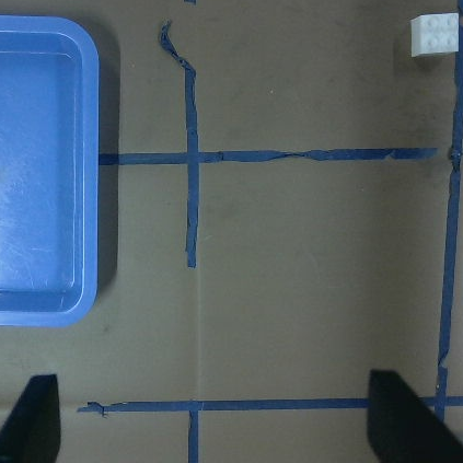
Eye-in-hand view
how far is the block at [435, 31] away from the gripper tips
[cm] That's about 39 cm.
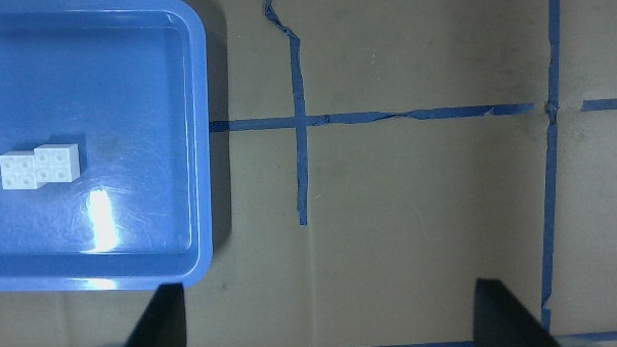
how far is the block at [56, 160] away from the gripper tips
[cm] That's about 35 cm.
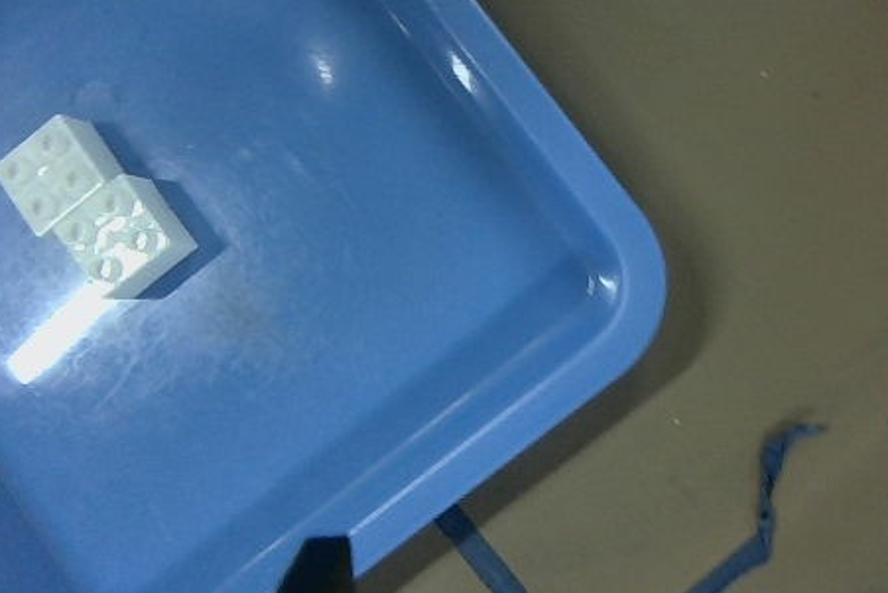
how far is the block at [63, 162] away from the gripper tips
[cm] That's about 26 cm.
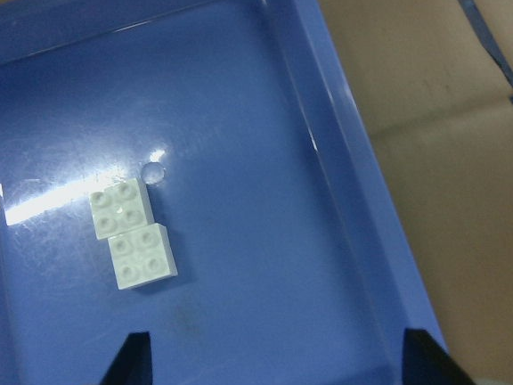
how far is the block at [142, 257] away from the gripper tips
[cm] That's about 11 cm.
